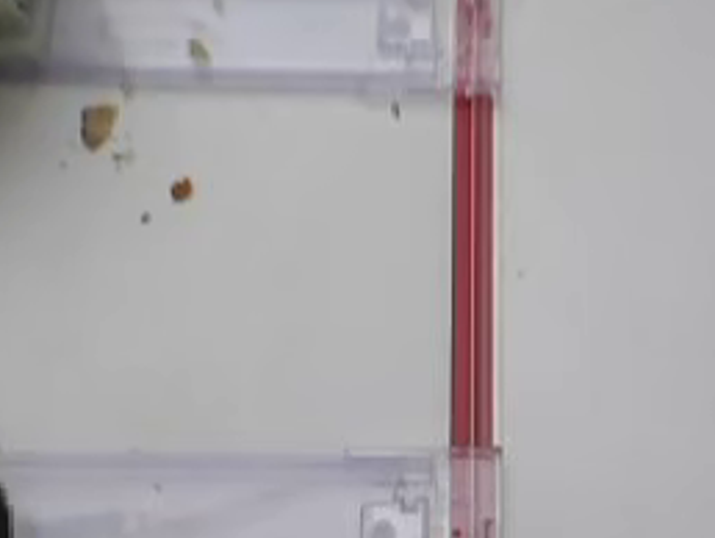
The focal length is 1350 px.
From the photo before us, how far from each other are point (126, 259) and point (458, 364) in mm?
85

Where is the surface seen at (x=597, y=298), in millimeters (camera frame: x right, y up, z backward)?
(59, -7, -329)

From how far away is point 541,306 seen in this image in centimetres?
32.9

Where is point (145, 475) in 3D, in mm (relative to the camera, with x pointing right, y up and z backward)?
(-48, -47, -320)

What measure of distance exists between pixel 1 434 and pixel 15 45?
97mm

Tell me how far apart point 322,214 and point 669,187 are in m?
0.09

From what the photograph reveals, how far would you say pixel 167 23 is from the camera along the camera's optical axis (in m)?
0.36

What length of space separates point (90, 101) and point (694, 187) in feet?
0.51

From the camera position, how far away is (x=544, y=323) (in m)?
0.33

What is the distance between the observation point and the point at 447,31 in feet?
1.16

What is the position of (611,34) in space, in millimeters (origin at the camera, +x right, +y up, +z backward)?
(67, 62, -352)

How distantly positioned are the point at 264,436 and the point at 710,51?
0.500 feet

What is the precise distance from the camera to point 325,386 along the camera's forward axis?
1.065ft

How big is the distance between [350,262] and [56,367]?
0.241 feet

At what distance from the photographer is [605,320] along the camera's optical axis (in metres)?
0.33

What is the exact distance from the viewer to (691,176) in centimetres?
33.8

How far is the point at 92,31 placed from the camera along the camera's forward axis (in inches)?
14.09

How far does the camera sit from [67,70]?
0.35m
